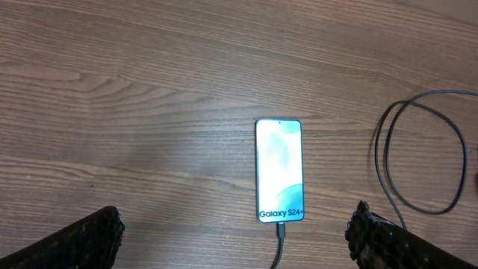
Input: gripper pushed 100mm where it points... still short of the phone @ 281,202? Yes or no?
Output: Yes.
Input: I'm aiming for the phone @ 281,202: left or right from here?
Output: Right.
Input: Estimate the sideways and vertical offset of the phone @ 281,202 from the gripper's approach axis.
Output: 63mm to the right / 182mm down.
